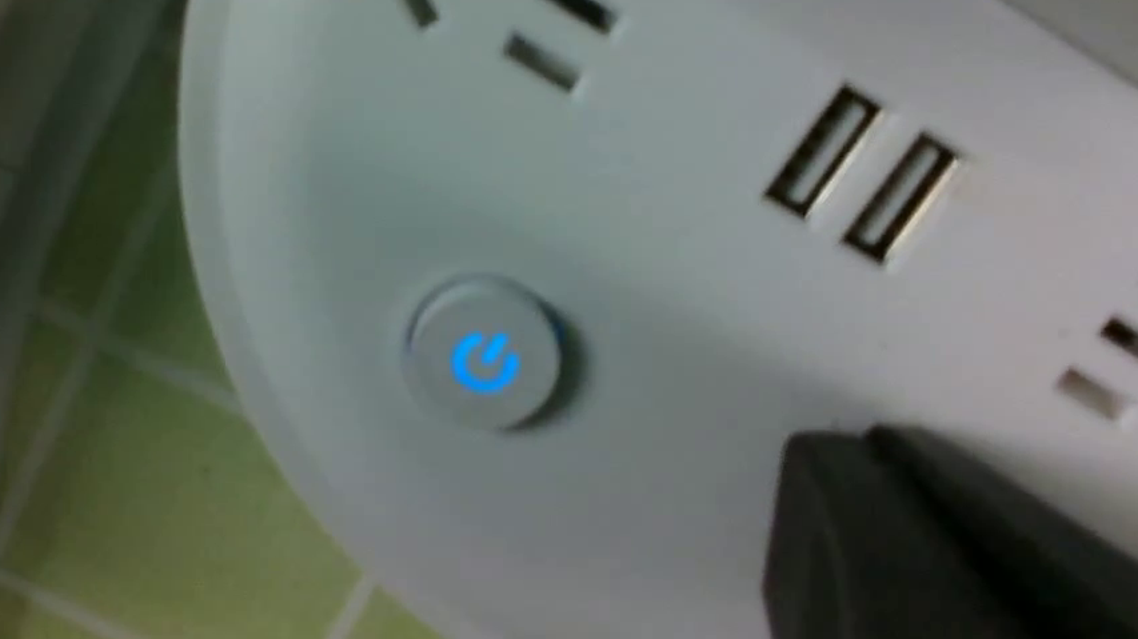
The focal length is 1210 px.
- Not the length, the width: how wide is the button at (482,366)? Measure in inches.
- 0.6 inches.
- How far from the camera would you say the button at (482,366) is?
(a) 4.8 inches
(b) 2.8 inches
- a
